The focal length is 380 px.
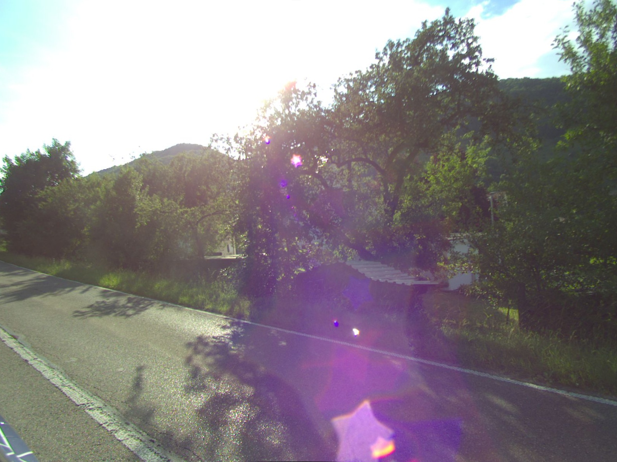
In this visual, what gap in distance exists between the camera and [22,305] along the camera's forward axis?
8161 mm

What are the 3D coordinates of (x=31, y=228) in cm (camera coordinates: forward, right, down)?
(2347, -1720, -18)

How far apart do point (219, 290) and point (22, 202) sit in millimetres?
24942

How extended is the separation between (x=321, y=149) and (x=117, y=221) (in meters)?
11.2

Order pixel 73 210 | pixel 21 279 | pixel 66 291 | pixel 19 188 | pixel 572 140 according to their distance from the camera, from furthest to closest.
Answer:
pixel 19 188 > pixel 73 210 > pixel 21 279 > pixel 66 291 > pixel 572 140

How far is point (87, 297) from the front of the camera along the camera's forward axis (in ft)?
29.9

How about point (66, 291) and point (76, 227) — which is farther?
point (76, 227)

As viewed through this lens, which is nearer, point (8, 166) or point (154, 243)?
point (154, 243)

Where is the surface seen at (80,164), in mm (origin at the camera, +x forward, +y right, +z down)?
(31969, -19258, -5491)

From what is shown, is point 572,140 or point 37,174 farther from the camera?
point 37,174

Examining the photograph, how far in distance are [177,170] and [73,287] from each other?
11265mm

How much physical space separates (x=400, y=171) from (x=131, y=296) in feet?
29.2

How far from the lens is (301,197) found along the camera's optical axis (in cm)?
883

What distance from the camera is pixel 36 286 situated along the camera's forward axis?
1145 centimetres

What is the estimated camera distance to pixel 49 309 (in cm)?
772

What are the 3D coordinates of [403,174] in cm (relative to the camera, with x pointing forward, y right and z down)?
(1212, 298, -174)

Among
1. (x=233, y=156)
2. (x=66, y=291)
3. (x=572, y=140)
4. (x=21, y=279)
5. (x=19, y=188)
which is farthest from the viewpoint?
(x=19, y=188)

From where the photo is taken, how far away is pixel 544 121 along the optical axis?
5.19m

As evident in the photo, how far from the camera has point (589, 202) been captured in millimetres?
5286

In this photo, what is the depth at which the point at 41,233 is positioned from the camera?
2332 cm

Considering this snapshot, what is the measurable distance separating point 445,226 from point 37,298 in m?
10.4

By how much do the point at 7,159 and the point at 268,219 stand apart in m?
28.4

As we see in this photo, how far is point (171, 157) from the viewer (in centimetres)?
2129
